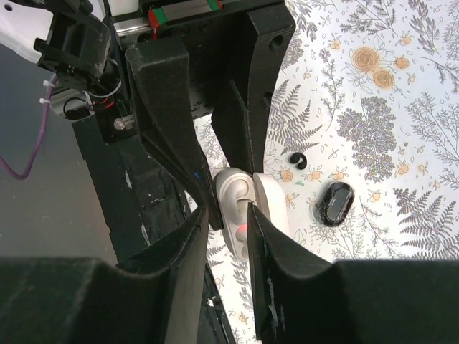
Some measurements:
Distance from the claw tips to the black earbud is estimated at twenty-nine centimetres.
Measured along the approach axis, the fingertips are short of the black case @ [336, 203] by fourteen centimetres.
Relative to the gripper, the black case is on the right.
